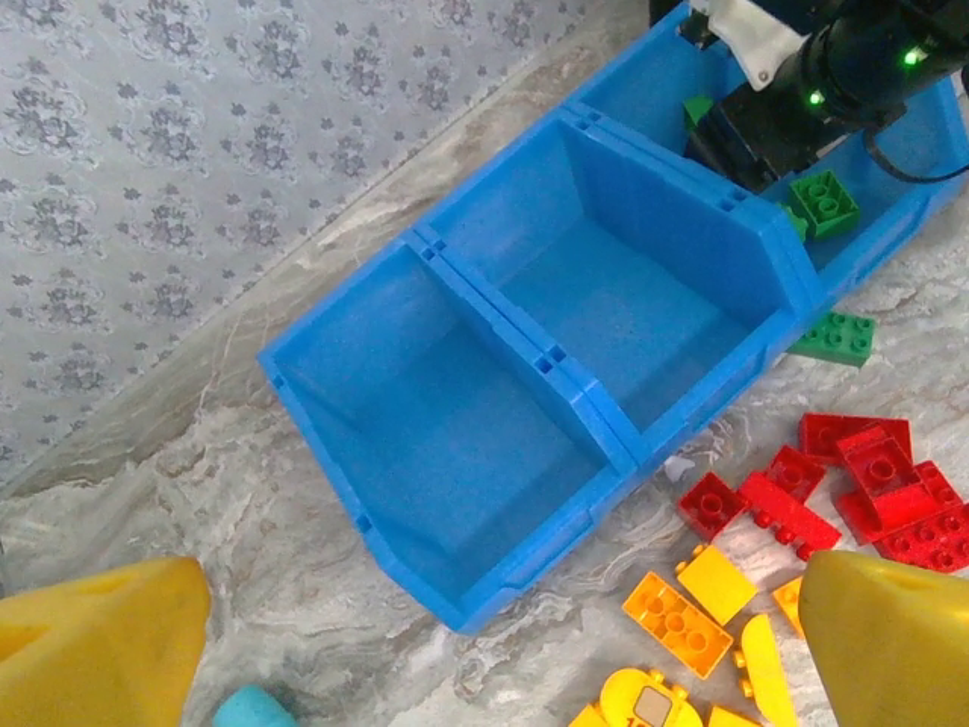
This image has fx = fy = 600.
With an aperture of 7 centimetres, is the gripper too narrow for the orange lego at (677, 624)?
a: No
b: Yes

a

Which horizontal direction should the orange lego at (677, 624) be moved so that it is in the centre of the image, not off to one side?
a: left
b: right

a

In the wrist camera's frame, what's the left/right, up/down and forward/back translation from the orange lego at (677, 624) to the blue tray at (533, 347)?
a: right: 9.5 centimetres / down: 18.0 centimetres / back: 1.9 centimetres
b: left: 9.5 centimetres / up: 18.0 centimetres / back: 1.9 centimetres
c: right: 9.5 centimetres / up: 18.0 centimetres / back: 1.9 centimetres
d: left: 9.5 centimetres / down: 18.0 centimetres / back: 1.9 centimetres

b

